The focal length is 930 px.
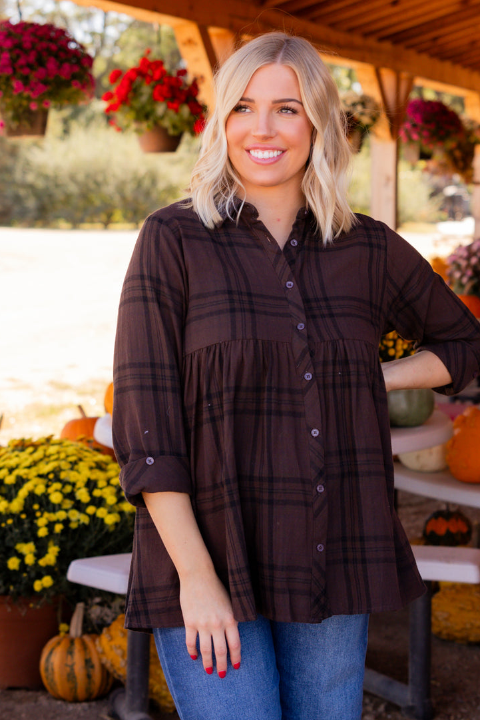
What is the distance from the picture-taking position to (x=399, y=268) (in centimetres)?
159

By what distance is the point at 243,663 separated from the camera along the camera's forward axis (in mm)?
1383

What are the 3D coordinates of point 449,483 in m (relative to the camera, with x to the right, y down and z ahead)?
(0.70, 0.41, 3.11)

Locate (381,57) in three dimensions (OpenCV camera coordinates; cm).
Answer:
(101, -214, 651)

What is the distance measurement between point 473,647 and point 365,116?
3878 millimetres

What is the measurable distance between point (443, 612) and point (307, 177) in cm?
208

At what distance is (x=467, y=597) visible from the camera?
3171 mm

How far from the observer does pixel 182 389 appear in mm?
1388

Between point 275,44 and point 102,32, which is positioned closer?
point 275,44

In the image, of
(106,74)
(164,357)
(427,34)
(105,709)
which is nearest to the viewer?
(164,357)

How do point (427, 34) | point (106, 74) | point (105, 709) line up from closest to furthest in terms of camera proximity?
point (105, 709), point (427, 34), point (106, 74)

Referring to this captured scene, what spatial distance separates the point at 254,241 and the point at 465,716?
1.87 meters

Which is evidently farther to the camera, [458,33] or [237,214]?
[458,33]

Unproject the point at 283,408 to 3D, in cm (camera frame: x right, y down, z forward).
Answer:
(7, 7, 138)

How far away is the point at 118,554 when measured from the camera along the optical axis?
2.79m

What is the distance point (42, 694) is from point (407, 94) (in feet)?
17.7

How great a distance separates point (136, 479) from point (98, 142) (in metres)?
19.6

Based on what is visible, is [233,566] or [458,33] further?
[458,33]

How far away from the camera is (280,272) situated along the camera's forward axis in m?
1.44

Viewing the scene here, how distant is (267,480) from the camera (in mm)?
1382

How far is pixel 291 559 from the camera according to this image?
138 centimetres

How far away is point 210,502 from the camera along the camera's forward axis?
139cm

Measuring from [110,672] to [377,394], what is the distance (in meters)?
1.71
